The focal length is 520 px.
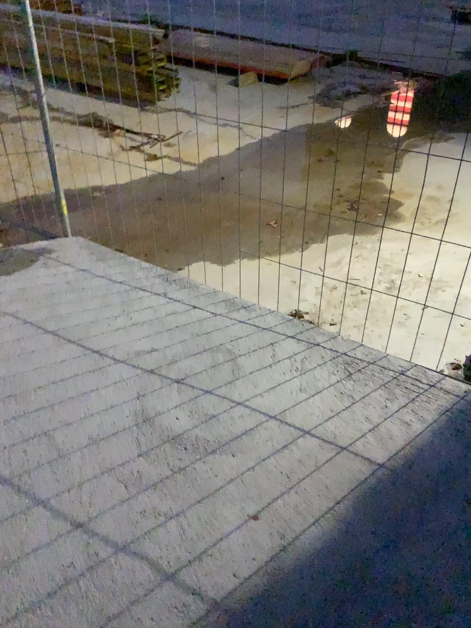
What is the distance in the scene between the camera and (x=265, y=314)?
2346 millimetres

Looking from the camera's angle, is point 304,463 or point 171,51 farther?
point 171,51

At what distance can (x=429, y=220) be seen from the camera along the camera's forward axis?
3.62 metres

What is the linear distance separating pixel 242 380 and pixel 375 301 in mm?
1099

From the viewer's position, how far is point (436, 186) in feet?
13.5

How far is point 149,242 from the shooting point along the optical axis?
3.48 m

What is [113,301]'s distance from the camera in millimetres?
2508

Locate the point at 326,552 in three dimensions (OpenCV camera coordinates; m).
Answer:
(0.25, 0.67, 1.42)

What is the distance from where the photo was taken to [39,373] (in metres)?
2.10

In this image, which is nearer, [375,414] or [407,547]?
[407,547]

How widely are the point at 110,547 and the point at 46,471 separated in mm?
373

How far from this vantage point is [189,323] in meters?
2.33

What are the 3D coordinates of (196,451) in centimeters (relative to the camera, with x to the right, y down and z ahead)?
(-13, 48, 174)

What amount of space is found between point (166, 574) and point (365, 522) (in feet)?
1.88

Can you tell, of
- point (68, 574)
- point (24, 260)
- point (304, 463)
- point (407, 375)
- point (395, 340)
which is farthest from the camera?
point (24, 260)

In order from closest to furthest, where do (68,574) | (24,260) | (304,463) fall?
1. (68,574)
2. (304,463)
3. (24,260)

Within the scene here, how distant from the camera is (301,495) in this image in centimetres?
157

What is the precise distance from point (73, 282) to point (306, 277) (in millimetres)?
1302

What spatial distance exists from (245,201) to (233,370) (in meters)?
2.23

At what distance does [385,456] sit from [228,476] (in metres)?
0.51

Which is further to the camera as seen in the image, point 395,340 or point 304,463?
point 395,340

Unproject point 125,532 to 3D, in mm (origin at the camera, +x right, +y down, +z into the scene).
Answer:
(-316, 650, 1503)

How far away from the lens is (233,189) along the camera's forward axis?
13.8ft
